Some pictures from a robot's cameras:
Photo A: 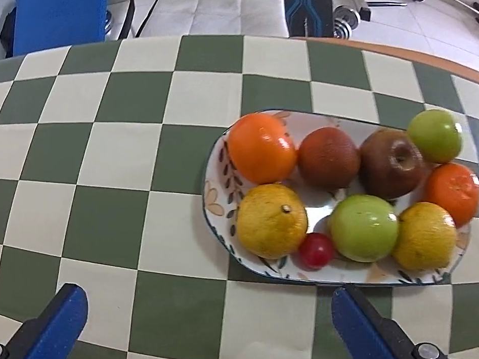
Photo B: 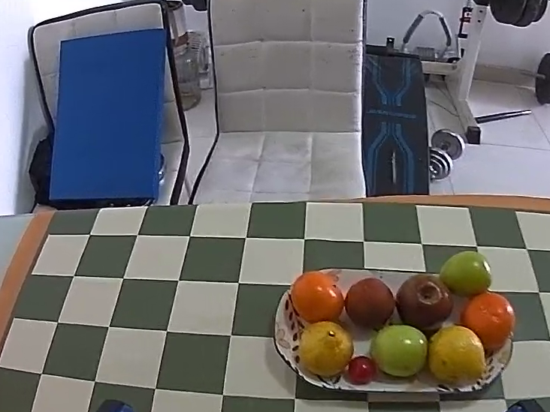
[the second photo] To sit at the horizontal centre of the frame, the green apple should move left.
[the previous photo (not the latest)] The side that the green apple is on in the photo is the right.
